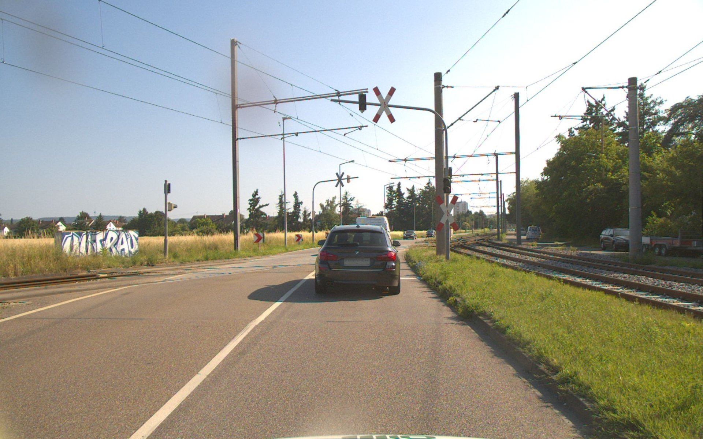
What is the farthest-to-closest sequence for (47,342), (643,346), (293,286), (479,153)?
(479,153) → (293,286) → (47,342) → (643,346)

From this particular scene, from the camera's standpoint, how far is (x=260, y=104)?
3000cm

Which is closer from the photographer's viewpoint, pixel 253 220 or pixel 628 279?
pixel 628 279

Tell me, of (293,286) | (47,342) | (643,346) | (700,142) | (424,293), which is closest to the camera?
(643,346)

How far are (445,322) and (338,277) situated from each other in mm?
3192

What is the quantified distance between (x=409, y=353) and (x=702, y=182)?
26.3m

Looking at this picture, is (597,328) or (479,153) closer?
(597,328)

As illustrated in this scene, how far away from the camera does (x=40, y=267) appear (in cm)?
1886

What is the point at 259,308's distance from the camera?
10499mm

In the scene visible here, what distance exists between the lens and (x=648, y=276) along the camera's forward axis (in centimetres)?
1698

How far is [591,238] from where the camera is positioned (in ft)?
175

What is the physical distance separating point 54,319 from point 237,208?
21.6 meters

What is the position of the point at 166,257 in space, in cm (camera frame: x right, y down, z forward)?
(-788, 165, 2437)

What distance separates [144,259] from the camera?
23281 millimetres

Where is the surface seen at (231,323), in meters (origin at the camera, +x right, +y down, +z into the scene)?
(-1.88, 1.54, 8.87)

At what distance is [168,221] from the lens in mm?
24604

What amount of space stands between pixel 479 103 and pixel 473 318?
16954 mm

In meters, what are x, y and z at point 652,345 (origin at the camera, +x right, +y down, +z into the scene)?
(3.01, 1.25, 6.02)

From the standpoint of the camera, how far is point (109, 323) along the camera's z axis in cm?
892

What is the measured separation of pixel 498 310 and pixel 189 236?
22781 mm

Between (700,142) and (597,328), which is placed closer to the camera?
(597,328)

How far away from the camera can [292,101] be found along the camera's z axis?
29360 mm

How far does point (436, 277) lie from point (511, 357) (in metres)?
7.68
